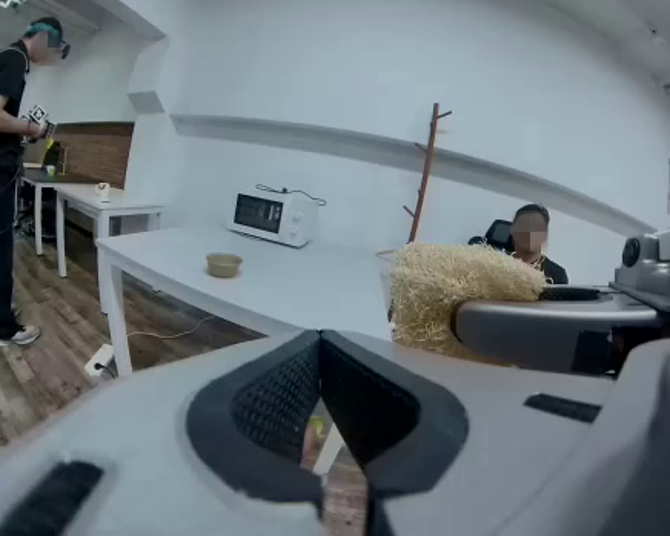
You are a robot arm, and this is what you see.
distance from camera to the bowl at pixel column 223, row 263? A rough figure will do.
0.69 m
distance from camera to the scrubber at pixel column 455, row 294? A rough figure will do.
0.12 m
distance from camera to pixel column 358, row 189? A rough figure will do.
1.48 m
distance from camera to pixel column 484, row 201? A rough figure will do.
1.40 m
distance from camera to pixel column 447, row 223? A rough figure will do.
1.47 m
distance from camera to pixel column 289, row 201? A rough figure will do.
1.07 m
